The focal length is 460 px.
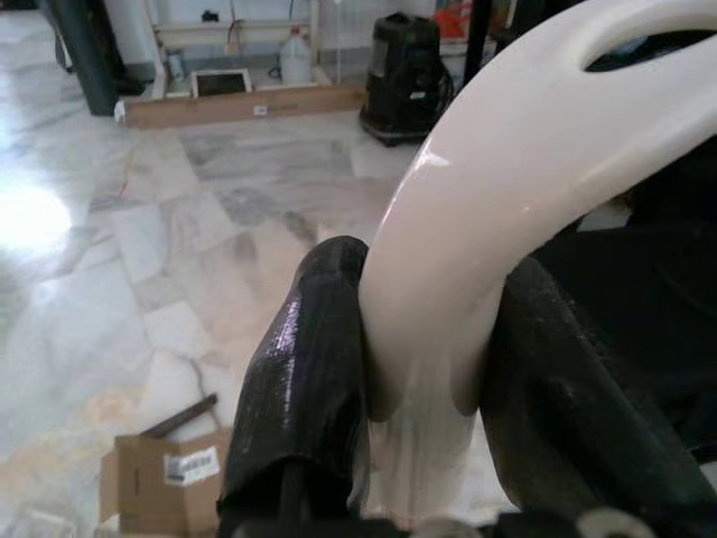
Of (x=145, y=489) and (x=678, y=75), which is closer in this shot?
(x=678, y=75)

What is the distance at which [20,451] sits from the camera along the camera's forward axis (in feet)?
2.65

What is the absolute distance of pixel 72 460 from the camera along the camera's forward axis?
79.9cm

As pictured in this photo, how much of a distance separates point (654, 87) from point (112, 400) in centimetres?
101.1

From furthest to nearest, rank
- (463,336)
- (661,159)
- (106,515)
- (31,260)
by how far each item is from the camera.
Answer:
(31,260)
(106,515)
(661,159)
(463,336)

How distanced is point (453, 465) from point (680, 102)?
0.263 ft

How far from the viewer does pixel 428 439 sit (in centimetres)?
8.1

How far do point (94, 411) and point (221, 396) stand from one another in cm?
23.6

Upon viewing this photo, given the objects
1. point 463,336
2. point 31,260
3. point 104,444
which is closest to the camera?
point 463,336

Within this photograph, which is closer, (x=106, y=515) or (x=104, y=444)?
(x=106, y=515)

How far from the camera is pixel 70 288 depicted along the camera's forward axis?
1.11 m

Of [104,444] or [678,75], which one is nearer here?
[678,75]

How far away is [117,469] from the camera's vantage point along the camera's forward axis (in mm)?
688

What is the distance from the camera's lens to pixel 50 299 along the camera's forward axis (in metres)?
1.08

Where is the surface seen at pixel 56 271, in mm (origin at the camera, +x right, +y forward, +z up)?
(-774, 1157, -27)

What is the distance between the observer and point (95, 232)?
50.61 inches

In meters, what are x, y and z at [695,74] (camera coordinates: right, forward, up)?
(0.059, 0.080, 0.033)

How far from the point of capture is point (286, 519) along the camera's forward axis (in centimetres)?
7.8

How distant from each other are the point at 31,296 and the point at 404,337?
4.264 feet

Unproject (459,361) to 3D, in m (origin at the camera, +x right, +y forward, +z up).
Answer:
(0.015, 0.067, -0.015)

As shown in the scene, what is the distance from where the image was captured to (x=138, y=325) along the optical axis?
102.7 cm

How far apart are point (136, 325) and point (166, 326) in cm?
6.9

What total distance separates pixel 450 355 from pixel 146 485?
795 mm
